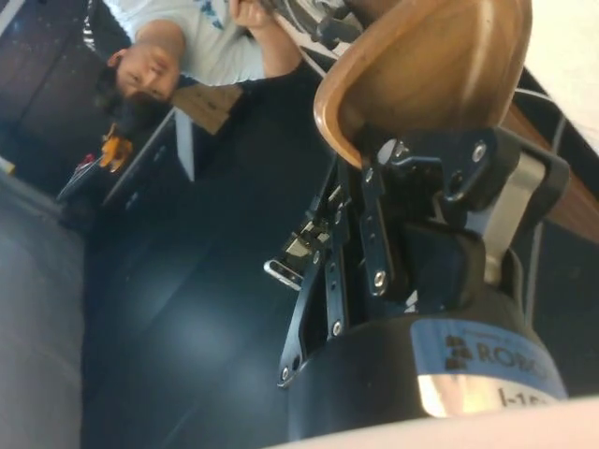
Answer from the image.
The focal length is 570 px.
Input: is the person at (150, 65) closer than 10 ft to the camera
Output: yes
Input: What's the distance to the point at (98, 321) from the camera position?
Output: 10.1 ft, roughly.
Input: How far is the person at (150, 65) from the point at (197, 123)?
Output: About 4.9 ft apart.
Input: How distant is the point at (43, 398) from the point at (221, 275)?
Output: Roughly 3.2 ft.
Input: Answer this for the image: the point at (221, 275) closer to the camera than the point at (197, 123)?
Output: yes
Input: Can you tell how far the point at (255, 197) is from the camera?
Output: Maybe 8.7 ft.
